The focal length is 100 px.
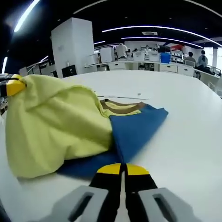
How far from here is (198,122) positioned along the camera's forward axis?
18.2cm

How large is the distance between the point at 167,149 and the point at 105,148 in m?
0.113

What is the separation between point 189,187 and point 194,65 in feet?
13.732

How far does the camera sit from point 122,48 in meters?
3.510

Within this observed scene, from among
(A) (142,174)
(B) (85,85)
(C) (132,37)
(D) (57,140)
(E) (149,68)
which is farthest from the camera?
(C) (132,37)

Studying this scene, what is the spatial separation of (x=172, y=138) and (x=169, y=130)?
24mm

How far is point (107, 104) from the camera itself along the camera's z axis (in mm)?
297

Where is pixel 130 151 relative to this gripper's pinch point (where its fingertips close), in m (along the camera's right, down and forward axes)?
(0.003, -0.006, 0.009)

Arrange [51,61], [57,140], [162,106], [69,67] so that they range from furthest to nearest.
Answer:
1. [51,61]
2. [69,67]
3. [162,106]
4. [57,140]

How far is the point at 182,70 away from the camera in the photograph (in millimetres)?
1518

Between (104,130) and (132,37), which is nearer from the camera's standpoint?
(104,130)

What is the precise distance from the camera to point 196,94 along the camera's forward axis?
327 millimetres

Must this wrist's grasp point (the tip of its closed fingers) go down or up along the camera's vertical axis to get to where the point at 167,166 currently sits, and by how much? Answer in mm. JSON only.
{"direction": "down", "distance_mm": 25}

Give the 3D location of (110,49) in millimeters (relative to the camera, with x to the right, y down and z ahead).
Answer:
(-45, -1477, 1990)

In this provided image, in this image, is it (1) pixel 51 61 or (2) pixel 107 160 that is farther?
(1) pixel 51 61

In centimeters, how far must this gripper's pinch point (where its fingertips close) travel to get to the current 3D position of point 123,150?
1.5

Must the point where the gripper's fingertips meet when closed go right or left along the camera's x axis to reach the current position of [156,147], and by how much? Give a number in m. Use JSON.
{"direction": "right", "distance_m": 0.058}

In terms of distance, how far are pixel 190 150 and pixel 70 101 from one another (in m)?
0.239

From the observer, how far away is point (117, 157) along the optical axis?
138 millimetres

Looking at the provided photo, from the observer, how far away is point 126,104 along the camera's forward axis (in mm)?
298

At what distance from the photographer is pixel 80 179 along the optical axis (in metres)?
0.121

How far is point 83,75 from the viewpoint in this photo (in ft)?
3.219

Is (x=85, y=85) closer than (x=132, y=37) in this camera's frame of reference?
Yes

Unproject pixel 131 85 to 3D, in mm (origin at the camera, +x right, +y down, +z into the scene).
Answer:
(100, -128, 463)

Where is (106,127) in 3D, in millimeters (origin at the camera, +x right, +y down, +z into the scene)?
(-7, 27, 156)

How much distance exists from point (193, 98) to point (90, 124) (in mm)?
397

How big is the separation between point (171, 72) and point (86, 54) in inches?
95.30
